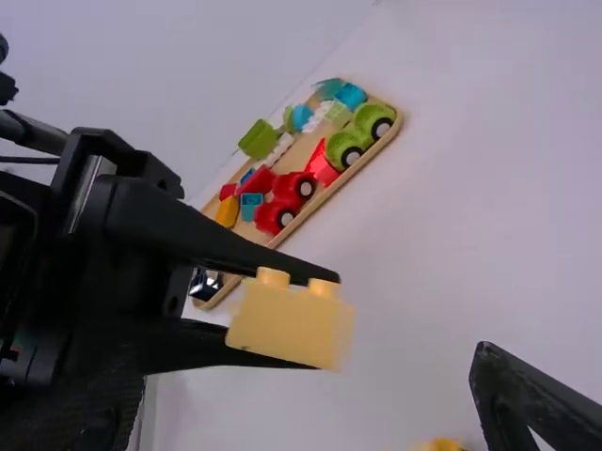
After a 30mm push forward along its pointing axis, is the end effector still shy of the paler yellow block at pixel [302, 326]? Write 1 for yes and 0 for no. 0
